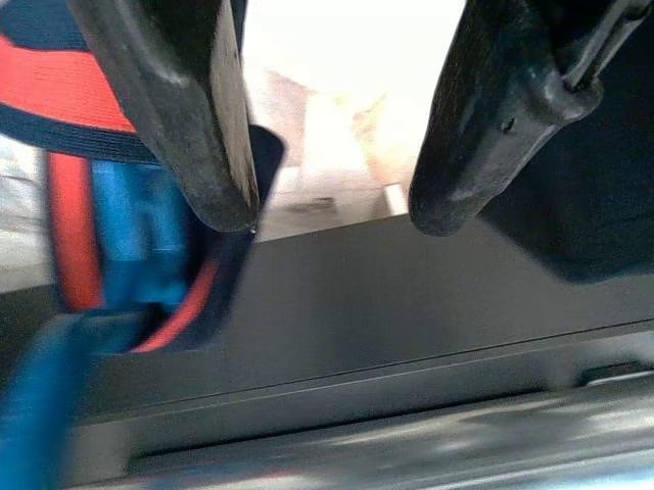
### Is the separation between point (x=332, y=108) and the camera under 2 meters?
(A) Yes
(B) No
(A)

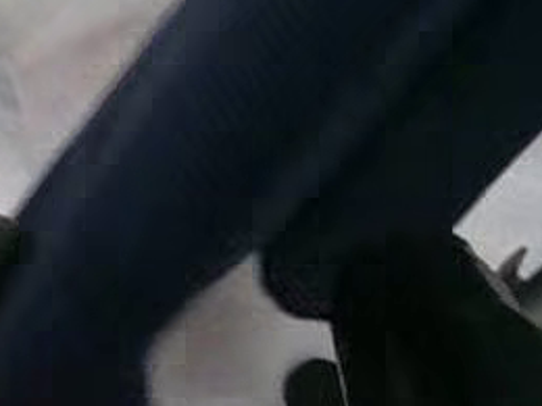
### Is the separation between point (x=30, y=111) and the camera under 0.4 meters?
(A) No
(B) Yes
(A)

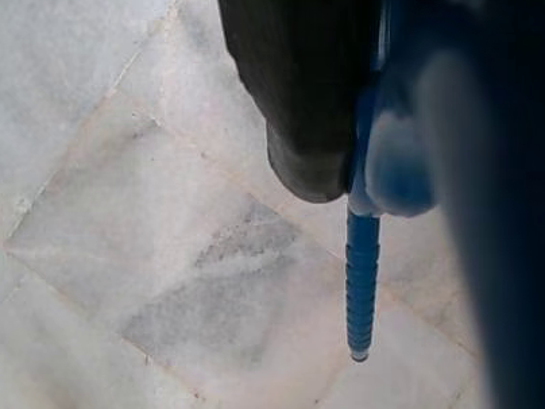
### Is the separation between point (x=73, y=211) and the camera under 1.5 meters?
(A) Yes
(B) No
(A)

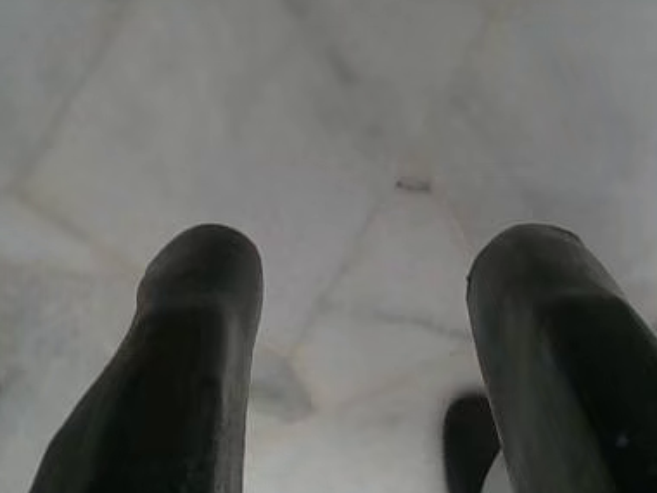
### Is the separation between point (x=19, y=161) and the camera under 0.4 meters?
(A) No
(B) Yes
(A)

